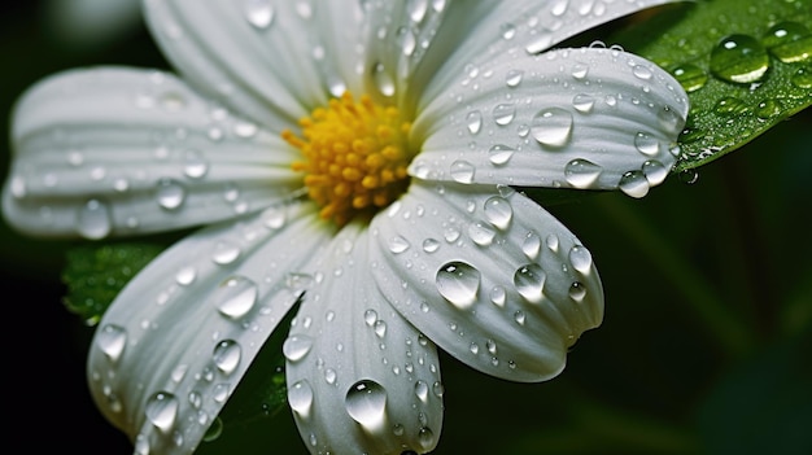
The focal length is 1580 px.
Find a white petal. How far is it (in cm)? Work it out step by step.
Location: (555, 123)
Endpoints: (418, 134), (685, 113)
Size in pixels = sqrt((685 - 418)^2 + (134 - 113)^2) = 268 px
Real size ≈ 1.9 cm
Distance = focal length * real size / size in pixels = 1580 * 1.9 / 268 = 11.2 cm
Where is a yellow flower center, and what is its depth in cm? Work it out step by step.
Location: (353, 157)
Endpoints: (350, 219), (352, 96)
Size in pixels = sqrt((352 - 350)^2 + (219 - 96)^2) = 123 px
Real size ≈ 1.0 cm
Distance = focal length * real size / size in pixels = 1580 * 1.0 / 123 = 12.8 cm
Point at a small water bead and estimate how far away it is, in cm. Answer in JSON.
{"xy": [740, 60], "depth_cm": 12.0}
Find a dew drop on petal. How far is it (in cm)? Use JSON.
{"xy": [366, 403], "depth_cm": 11.1}
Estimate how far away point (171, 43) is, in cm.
14.3
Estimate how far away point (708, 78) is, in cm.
11.9
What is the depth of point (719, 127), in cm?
11.3
